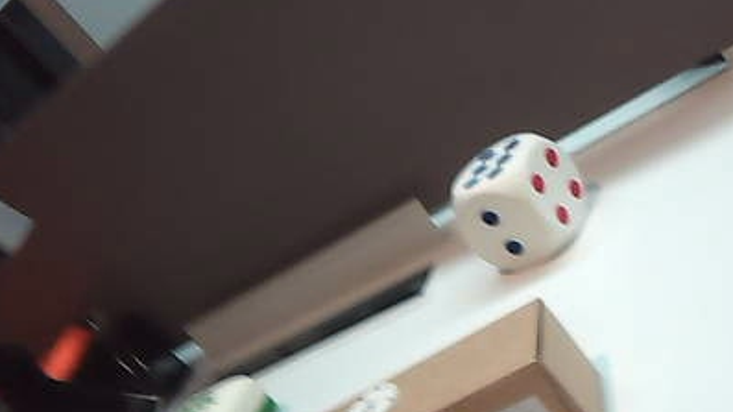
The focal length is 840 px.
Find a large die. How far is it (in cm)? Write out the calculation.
Pixel: (516, 204)
Edges: (472, 250), (568, 154)
Span in pixels = sqrt((568 - 472)^2 + (250 - 154)^2) = 136 px
Real span ≈ 11.1 cm
Distance = focal length * real span / span in pixels = 840 * 11.1 / 136 = 68.6 cm
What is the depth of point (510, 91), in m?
0.786
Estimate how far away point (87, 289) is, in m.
1.039
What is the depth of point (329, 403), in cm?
72.7
